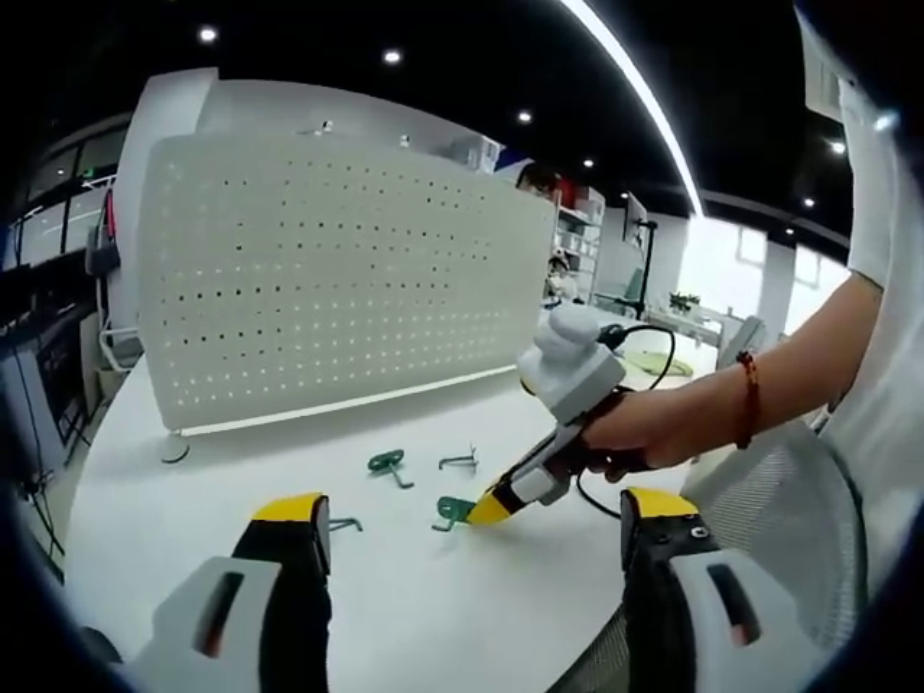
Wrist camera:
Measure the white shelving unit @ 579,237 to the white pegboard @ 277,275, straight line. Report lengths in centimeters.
~443.2 cm.
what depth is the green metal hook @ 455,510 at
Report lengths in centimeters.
~25.9 cm.
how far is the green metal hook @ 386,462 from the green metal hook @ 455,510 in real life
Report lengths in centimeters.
~10.0 cm.
